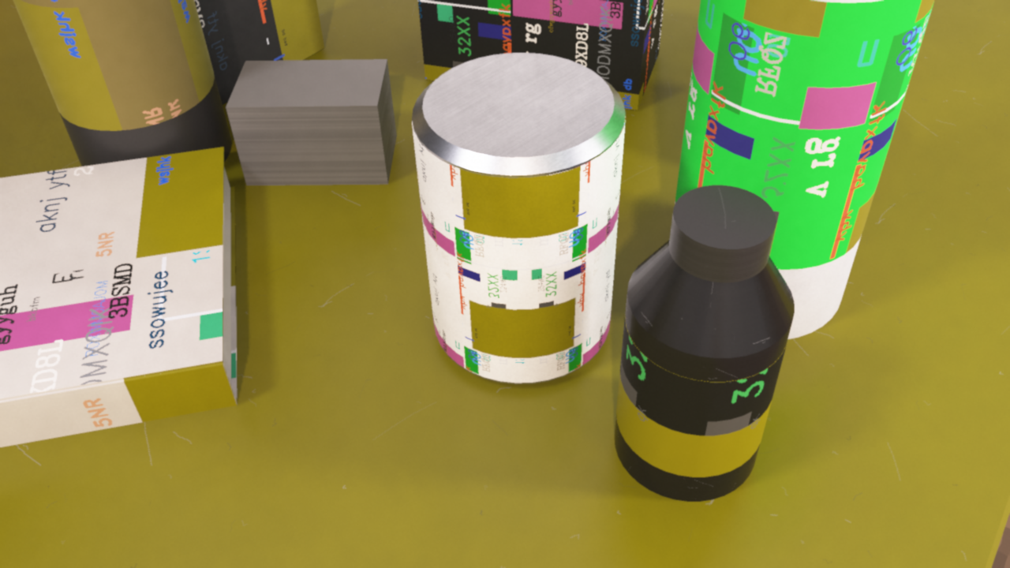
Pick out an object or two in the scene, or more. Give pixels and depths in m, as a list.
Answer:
- block [314, 122]: 0.448 m
- can [520, 212]: 0.310 m

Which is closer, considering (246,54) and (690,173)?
(690,173)

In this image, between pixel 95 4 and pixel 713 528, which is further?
pixel 95 4

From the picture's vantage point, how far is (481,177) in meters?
0.302

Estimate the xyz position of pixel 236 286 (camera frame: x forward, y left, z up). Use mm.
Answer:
(420, 120, -1)

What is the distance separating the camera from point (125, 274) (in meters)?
0.390

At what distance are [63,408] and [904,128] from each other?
1.390 ft

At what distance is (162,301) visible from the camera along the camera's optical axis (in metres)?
0.378

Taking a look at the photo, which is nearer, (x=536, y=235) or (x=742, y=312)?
(x=742, y=312)

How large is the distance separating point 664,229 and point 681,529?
0.161 meters

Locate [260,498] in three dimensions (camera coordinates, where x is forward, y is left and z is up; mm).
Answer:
(338, 88, -77)

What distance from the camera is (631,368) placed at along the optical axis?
309 millimetres

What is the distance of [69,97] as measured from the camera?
434 mm

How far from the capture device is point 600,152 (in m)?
0.307

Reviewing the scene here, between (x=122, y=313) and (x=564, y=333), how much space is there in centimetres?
17.6

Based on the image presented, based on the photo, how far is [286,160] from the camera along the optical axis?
1.520 ft

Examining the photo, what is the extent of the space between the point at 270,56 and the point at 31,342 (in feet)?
0.789

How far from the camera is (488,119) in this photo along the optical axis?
316mm
